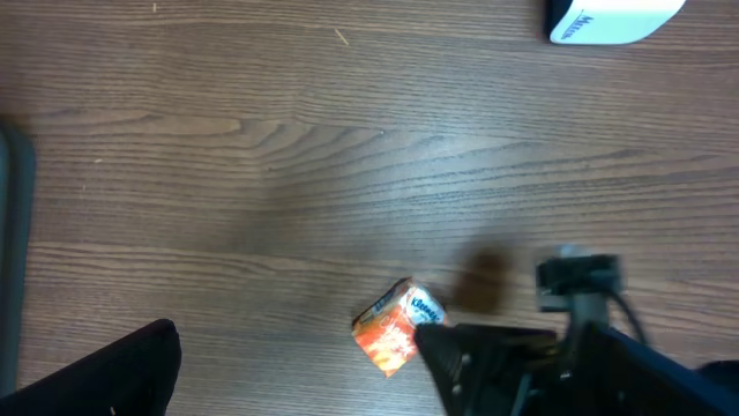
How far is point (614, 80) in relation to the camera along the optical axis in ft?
1.146

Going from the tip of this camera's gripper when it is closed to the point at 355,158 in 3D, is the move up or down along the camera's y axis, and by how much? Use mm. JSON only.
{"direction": "up", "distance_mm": 80}

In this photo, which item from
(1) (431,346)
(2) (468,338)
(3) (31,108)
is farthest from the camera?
(3) (31,108)

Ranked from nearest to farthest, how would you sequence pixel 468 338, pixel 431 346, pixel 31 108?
pixel 468 338 < pixel 431 346 < pixel 31 108

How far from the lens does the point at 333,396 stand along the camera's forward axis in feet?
1.158

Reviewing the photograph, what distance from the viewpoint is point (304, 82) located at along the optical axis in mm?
345

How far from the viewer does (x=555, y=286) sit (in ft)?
0.737

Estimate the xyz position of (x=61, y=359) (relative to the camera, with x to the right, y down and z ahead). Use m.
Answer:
(-0.293, 0.142, 0.350)

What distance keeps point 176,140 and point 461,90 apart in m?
0.268

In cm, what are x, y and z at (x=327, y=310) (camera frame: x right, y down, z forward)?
(-4.2, 9.4, 35.1)

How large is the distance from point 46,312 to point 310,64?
13.35 inches

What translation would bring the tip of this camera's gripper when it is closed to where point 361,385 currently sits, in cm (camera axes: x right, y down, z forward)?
(-0.8, 13.2, 25.8)

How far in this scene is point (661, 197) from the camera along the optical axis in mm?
353

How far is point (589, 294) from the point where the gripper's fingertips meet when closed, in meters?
0.173

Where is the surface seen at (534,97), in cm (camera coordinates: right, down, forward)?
(15.1, -10.4, 34.8)

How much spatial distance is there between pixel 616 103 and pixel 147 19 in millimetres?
443

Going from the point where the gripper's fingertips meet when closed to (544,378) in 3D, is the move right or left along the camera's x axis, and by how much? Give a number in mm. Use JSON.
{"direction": "right", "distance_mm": 97}

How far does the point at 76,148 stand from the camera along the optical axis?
0.344m

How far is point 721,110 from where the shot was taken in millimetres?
351

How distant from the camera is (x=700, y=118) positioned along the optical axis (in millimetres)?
351

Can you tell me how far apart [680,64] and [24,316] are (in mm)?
661

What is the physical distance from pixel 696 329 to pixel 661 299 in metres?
0.046

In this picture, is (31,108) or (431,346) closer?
(431,346)

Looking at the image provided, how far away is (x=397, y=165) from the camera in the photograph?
34.8 cm

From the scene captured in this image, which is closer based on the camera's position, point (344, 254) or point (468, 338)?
point (468, 338)

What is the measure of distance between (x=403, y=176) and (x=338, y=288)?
120mm

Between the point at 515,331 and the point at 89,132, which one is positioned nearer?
the point at 515,331
